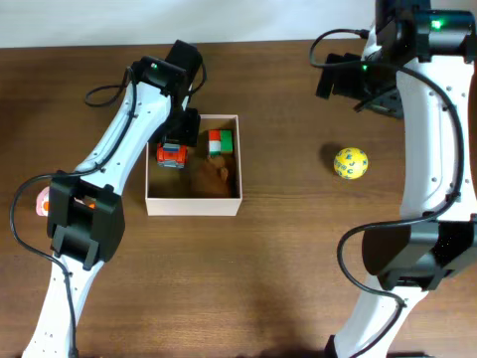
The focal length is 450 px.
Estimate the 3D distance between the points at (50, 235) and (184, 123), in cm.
33.3
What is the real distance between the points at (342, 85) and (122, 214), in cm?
37.8
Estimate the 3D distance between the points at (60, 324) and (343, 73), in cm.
55.5
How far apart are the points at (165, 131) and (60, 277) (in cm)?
32.0
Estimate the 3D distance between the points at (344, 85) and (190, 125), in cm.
27.5
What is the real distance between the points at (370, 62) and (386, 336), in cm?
37.5
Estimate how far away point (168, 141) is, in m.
0.839
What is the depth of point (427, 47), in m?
0.493
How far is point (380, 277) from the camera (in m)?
0.555
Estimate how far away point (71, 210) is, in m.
0.614
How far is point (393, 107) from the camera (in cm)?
67.3
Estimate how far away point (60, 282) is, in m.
0.629
